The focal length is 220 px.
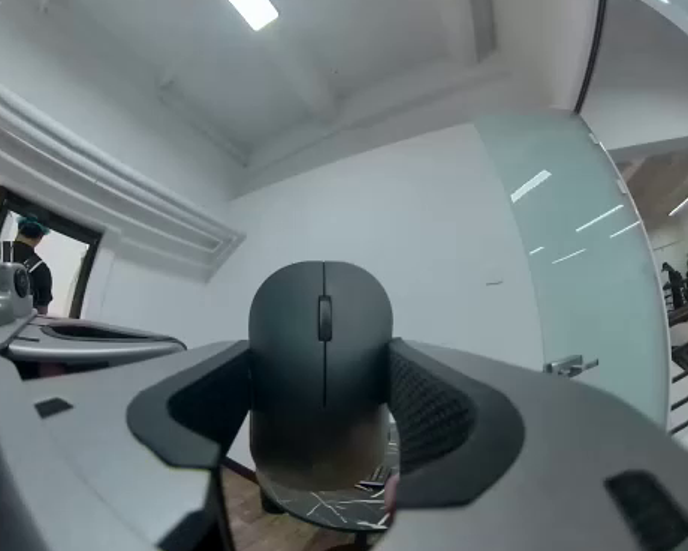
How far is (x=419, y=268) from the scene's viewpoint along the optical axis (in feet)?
4.119

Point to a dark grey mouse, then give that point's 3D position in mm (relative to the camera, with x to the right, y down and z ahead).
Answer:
(320, 363), at (-9, 34, 88)

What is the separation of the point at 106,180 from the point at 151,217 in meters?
0.560

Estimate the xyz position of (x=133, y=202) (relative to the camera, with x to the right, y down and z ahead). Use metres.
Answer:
(-1.524, -0.467, 1.173)

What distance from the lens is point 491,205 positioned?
1.144m

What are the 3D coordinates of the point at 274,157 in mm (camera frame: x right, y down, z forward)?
(-748, -1270, 2157)

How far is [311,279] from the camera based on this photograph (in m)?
0.092

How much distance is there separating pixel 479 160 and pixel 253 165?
2276mm

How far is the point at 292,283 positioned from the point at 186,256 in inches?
87.23

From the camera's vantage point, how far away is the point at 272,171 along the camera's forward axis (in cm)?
213.8

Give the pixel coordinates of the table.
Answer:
(335, 500)

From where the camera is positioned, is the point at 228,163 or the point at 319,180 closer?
the point at 319,180

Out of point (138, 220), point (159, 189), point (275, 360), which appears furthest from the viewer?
point (138, 220)

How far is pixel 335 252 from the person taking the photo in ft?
4.870

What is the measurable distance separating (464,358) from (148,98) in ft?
8.835

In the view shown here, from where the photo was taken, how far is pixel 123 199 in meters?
1.152

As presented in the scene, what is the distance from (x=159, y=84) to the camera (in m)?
1.218

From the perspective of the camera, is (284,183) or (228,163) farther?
(228,163)

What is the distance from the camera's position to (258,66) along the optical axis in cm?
140.9
